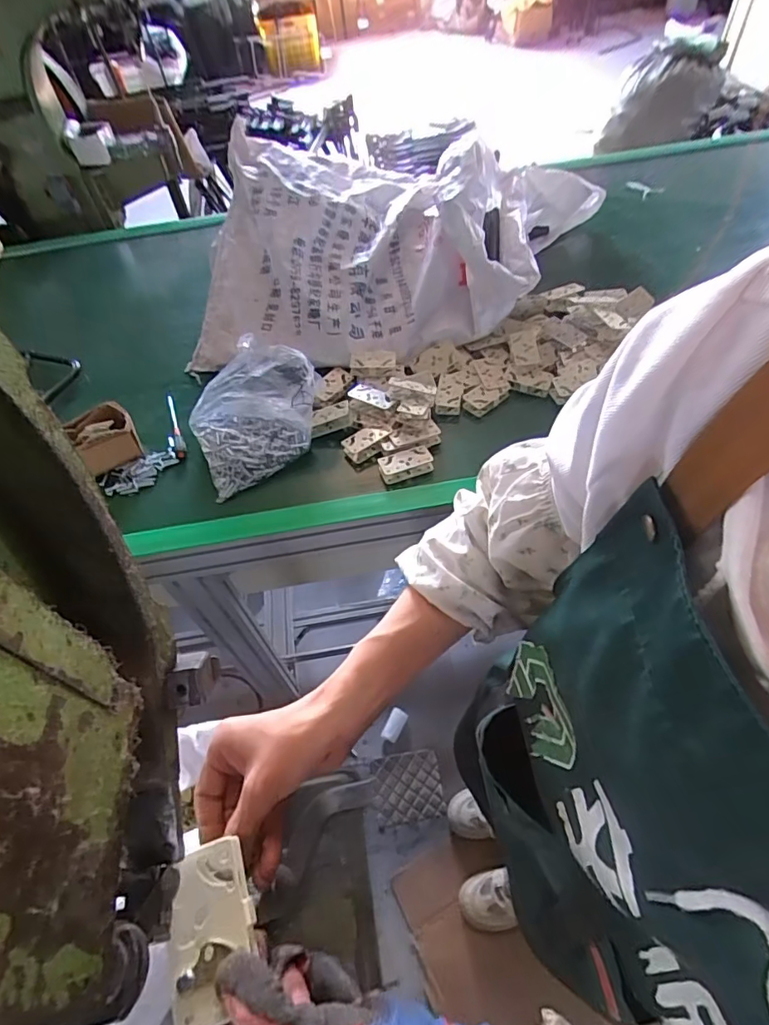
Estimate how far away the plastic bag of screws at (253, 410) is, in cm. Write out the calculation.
Opposite edges: (249, 336), (249, 488)
True span ≈ 24.3 cm
Span in the image = 488 − 336 = 152 px
Focal length ≈ 510 px
Depth = focal length × true span ÷ span in the image = 510 × 24.3 ÷ 152 = 81.5 cm
